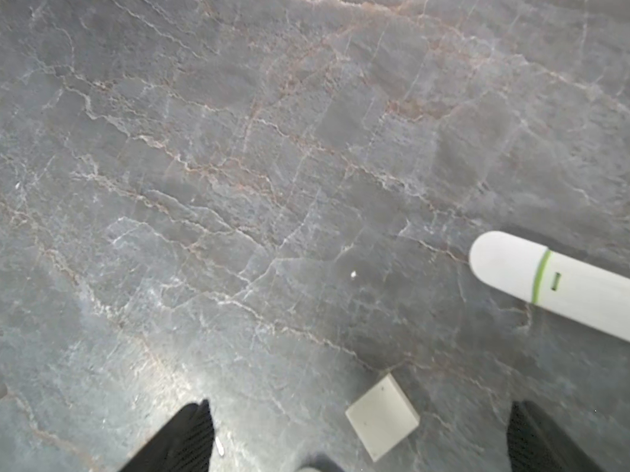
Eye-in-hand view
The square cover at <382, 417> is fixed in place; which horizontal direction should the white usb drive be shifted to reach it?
Left

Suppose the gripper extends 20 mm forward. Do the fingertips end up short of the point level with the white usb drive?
Yep

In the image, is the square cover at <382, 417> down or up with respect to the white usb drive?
Down

